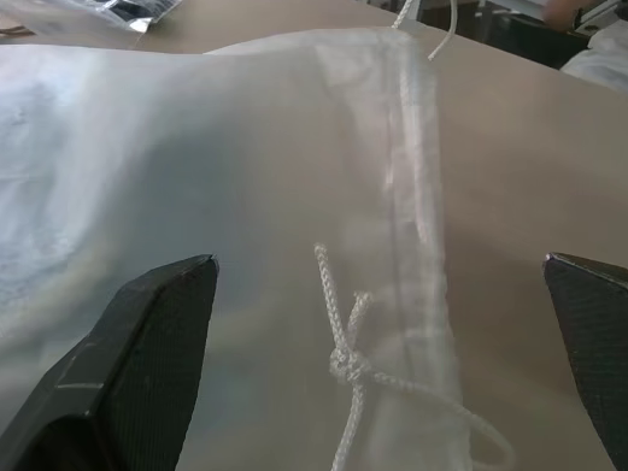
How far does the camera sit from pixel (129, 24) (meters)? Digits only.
0.35
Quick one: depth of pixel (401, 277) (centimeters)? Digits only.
15
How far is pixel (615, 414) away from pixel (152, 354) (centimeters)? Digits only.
7
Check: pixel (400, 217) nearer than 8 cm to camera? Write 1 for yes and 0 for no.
0
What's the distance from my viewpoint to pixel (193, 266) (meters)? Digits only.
0.09
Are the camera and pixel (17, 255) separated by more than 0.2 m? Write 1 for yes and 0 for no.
0
